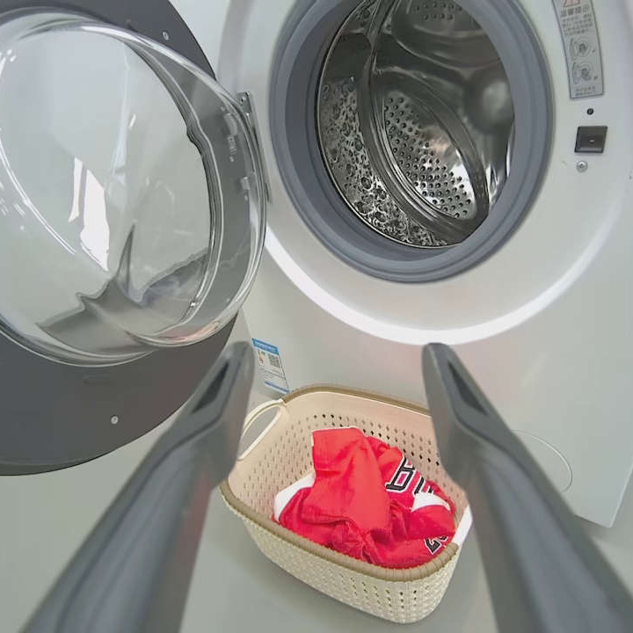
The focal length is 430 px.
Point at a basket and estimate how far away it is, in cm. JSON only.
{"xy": [396, 594], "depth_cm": 39.5}
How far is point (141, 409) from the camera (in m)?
0.386
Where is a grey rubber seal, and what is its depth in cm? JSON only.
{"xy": [396, 262], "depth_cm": 48.6}
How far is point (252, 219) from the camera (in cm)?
47.9
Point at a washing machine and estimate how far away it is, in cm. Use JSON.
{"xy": [561, 104], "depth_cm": 32.7}
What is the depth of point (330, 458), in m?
0.523
